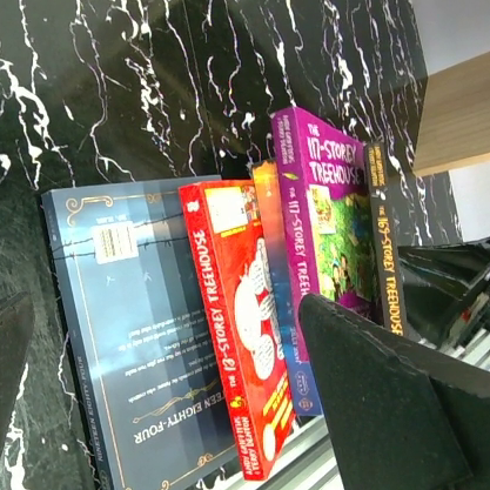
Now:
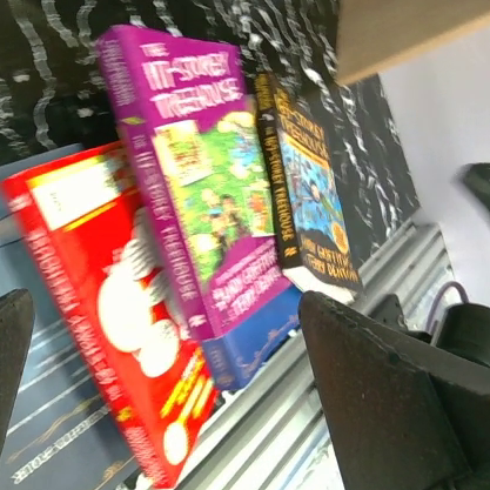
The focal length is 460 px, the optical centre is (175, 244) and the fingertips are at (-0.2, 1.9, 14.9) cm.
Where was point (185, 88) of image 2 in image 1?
[329, 164]
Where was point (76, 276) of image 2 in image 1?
[222, 275]
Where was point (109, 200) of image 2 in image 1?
[244, 224]
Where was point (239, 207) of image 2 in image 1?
[350, 267]
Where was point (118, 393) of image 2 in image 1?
[234, 382]
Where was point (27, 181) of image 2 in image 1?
[201, 191]
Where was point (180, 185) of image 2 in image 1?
[318, 233]
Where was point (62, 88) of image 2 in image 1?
[210, 131]
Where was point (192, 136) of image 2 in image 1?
[327, 200]
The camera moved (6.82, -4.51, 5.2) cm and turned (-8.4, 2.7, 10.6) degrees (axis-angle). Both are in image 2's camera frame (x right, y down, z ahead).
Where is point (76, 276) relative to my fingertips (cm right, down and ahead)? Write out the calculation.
Match in image 1: (222, 275)
Lens distortion: small
Without the rotation = (222, 275) rotated by (8.4, -2.7, -10.6) degrees = (199, 201)
Disparity in x = 199 - 76 = 123 px
Pixels from centre = 199 - 175 = 24 px
Depth = (focal length · move right - pixels from centre · move ahead) / disparity = (460 · 6.82 - 24 · 5.2) / 123 = (3137.2 - 124.8) / 123 = 3012.4 / 123 = 24.5 cm
Right of the camera = (x - centre x) · depth / focal length = (76 - 175) · 24.5 / 460 = -5.3 cm
Down from the camera = (y - centre y) · depth / focal length = (276 - 244) · 24.5 / 460 = 1.7 cm
From the fingertips = (right, down, depth) - fingertips = (-5.3, 1.7, 24.5) - (-0.2, 1.9, 14.9) = (-5.1, -0.2, 9.6) cm
Would closing now pinch that exact spot? no
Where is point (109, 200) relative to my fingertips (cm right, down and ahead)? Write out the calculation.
Match in image 1: (244, 224)
Lens distortion: small
Without the rotation = (244, 224) rotated by (8.4, -2.7, -10.6) degrees = (212, 146)
Disparity in x = 212 - 109 = 103 px
Pixels from centre = 212 - 175 = 37 px
Depth = (focal length · move right - pixels from centre · move ahead) / disparity = (460 · 6.82 - 37 · 5.2) / 103 = (3137.2 - 192.4) / 103 = 2944.8 / 103 = 28.6 cm
Right of the camera = (x - centre x) · depth / focal length = (109 - 175) · 28.6 / 460 = -4.1 cm
Down from the camera = (y - centre y) · depth / focal length = (200 - 244) · 28.6 / 460 = -2.7 cm
From the fingertips = (right, down, depth) - fingertips = (-4.1, -2.7, 28.6) - (-0.2, 1.9, 14.9) = (-3.9, -4.6, 13.7) cm
Would closing now pinch that exact spot? no
